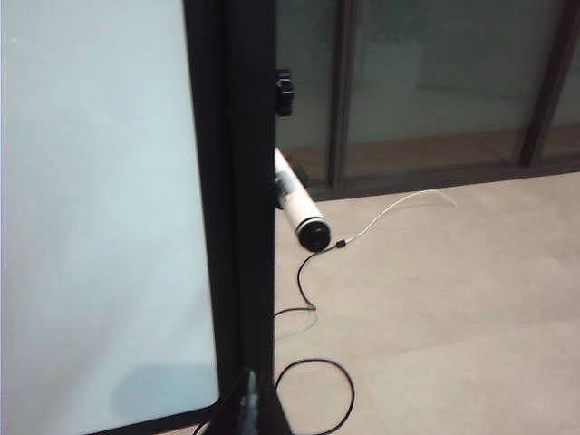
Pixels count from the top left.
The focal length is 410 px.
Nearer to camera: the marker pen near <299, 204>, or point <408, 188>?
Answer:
marker pen near <299, 204>
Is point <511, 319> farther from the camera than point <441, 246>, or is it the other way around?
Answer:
point <441, 246>
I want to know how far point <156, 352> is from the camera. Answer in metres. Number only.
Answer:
0.26
